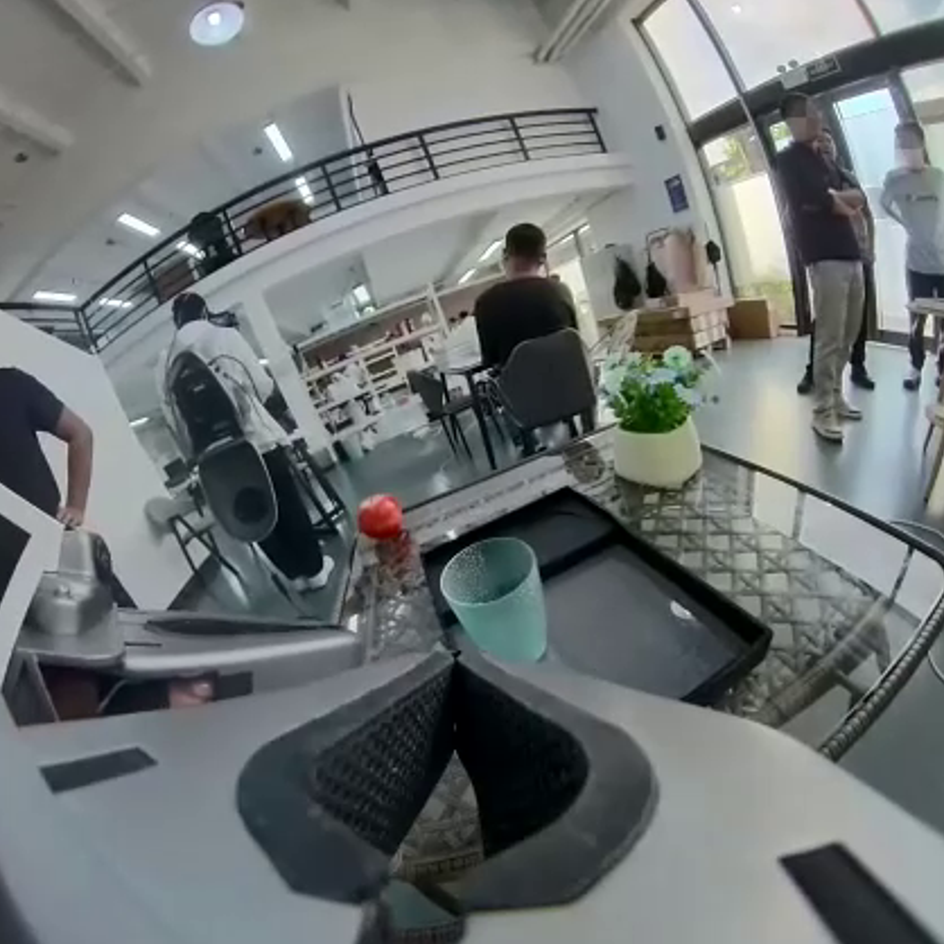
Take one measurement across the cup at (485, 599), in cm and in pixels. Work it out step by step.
Actual size: about 7.6 cm
Endpoints: (448, 599), (543, 599)
Size in the image = 543 - 448 = 95 px
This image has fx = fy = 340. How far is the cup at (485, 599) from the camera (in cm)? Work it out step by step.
Depth = focal length * actual size / size in the image = 340 * 7.6 / 95 = 27.2 cm
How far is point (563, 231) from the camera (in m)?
4.263
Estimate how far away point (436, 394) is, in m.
2.536
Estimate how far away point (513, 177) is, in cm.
327.3
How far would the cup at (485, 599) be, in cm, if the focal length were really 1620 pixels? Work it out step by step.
Depth = focal length * actual size / size in the image = 1620 * 7.6 / 95 = 129.6 cm
